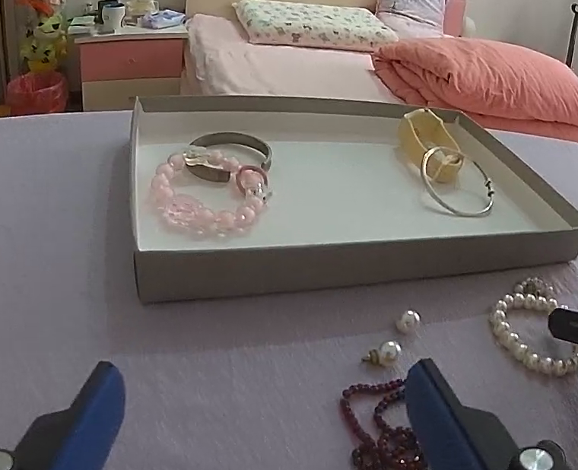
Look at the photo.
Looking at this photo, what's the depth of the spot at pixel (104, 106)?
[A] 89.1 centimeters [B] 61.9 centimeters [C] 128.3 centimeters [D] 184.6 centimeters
[D]
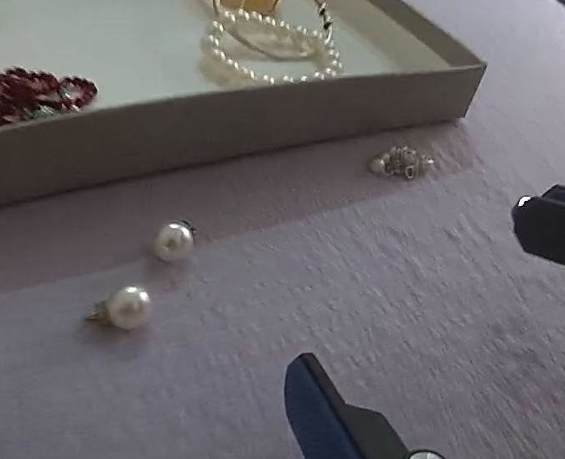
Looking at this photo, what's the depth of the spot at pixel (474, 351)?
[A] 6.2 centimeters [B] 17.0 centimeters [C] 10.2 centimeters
[B]
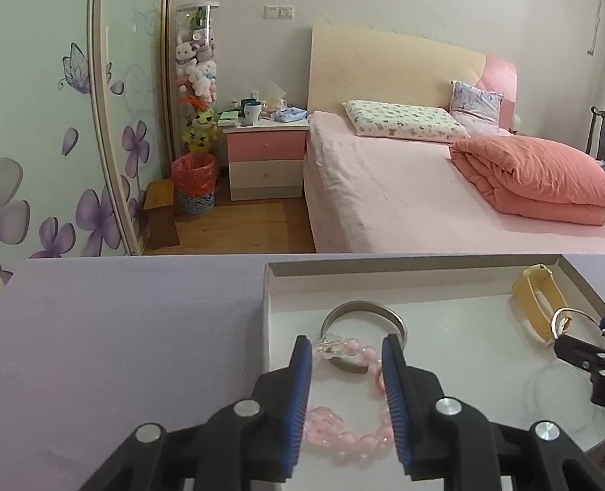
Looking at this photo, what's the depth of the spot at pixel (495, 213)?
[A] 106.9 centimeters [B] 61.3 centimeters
[A]
